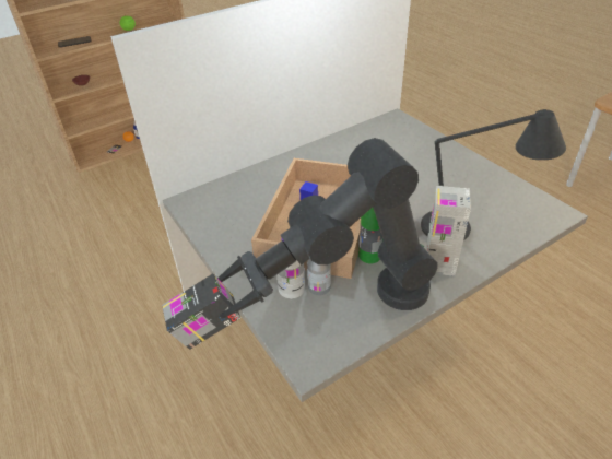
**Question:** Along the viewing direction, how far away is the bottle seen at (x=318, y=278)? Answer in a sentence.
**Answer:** I'd estimate 1.17 m.

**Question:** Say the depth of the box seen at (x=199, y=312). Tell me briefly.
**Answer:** Estimated at 0.91 m.

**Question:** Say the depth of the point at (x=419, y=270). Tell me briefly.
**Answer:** Looks like 1.09 m.

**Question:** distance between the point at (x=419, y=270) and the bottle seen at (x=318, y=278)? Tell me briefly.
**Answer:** Straight line: 0.23 m.

